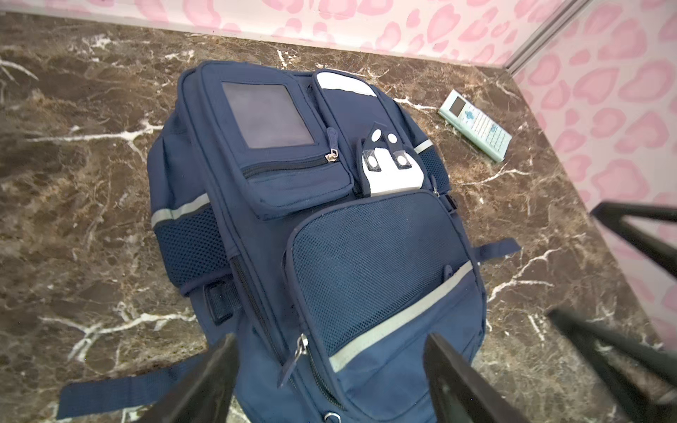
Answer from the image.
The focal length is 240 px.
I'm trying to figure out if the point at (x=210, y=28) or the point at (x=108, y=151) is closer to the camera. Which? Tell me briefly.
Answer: The point at (x=108, y=151).
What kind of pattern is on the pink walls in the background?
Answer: Pink heart-like spots
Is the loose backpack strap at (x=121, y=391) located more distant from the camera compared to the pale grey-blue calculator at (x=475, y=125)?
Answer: no
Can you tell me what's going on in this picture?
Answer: A navy blue backpack with several zipped pockets lies on a brown marble-look surface near a small pale device with buttons, with dark gripper fingers showing at the edges.
